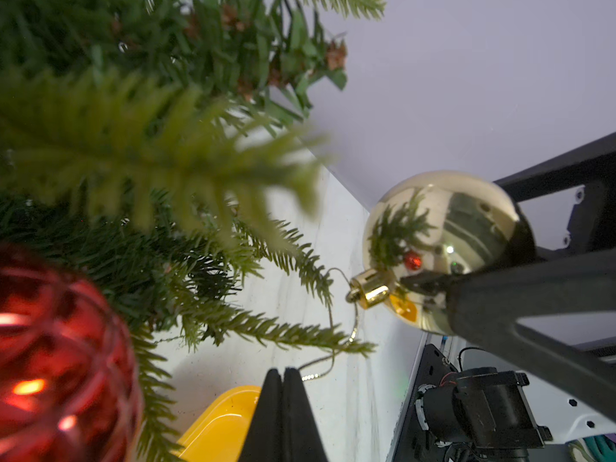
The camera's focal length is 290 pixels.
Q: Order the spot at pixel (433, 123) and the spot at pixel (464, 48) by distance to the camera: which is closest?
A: The spot at pixel (464, 48).
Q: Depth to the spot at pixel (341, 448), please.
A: 36.0 cm.
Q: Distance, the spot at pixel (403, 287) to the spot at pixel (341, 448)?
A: 32.9 cm.
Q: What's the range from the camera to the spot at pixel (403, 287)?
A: 11.7 cm.
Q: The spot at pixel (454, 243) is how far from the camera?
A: 11.1 cm.
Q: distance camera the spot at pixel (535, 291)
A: 9.2 cm.
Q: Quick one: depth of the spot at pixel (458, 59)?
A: 46.4 cm.
